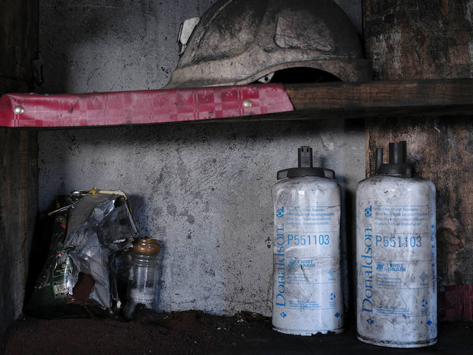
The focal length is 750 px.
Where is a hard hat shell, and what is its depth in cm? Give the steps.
Location: (270, 37)
Endpoints: (185, 48), (353, 29)
Size in the image = √((353 − 185)² + (48 − 29)²) = 169 px
Real size ≈ 20.5 cm
Distance = focal length × real size ÷ size in the image = 750 × 20.5 ÷ 169 = 91.0 cm
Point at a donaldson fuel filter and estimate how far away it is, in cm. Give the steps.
Location: (395, 254)
Endpoints: (393, 143), (397, 347)
Size in the image = √((397 − 393)² + (347 − 143)²) = 204 px
Real size ≈ 24.2 cm
Distance = focal length × real size ÷ size in the image = 750 × 24.2 ÷ 204 = 89.0 cm
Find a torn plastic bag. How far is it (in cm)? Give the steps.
Location: (84, 256)
Endpoints: (56, 315), (112, 192)
Size in the image = √((112 − 56)² + (315 − 192)²) = 135 px
Real size ≈ 17.6 cm
Distance = focal length × real size ÷ size in the image = 750 × 17.6 ÷ 135 = 97.8 cm
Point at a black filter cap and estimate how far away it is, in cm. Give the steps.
Location: (305, 166)
Endpoints: (278, 171), (331, 169)
Size in the image = √((331 − 278)² + (171 − 169)²) = 53 px
Real size ≈ 6.8 cm
Distance = focal length × real size ÷ size in the image = 750 × 6.8 ÷ 53 = 96.2 cm
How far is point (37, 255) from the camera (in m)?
1.03
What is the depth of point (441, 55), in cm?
101.7
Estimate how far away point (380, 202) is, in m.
0.90
